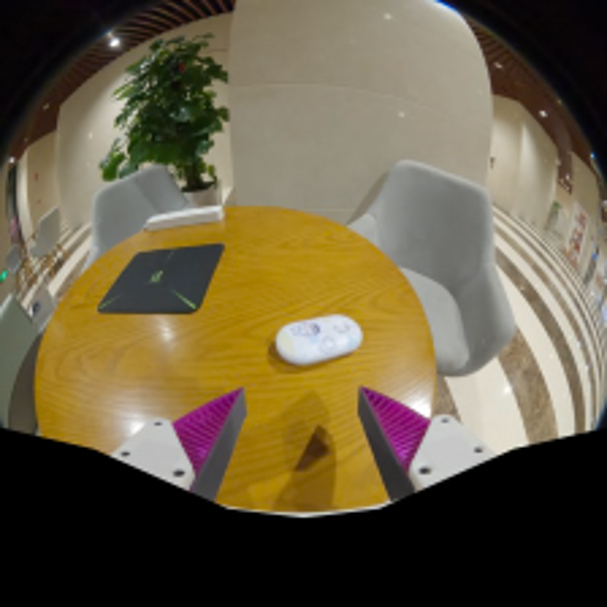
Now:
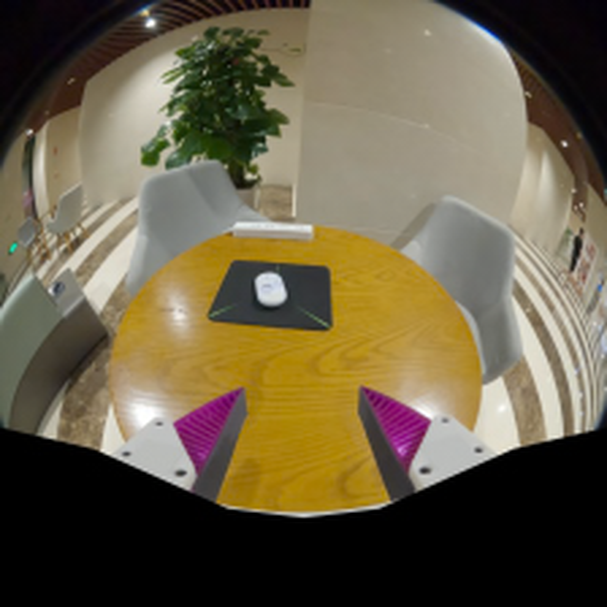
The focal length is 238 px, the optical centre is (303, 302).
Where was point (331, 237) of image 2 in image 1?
[245, 214]
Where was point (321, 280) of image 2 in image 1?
[210, 258]
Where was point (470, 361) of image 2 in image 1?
[412, 344]
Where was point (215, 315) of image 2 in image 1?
[103, 307]
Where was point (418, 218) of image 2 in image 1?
[374, 190]
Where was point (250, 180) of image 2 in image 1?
[207, 181]
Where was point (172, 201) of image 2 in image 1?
[120, 210]
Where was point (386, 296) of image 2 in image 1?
[286, 266]
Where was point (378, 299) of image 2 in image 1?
[273, 270]
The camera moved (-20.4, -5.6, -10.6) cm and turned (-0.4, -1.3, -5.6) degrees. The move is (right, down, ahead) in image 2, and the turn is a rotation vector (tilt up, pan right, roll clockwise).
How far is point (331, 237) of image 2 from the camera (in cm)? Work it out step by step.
Match in image 1: (245, 214)
Lens distortion: too large to triangulate
Depth ≈ 70.5 cm
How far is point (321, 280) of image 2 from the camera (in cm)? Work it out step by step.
Match in image 1: (210, 258)
Lens distortion: too large to triangulate
Depth ≈ 54.8 cm
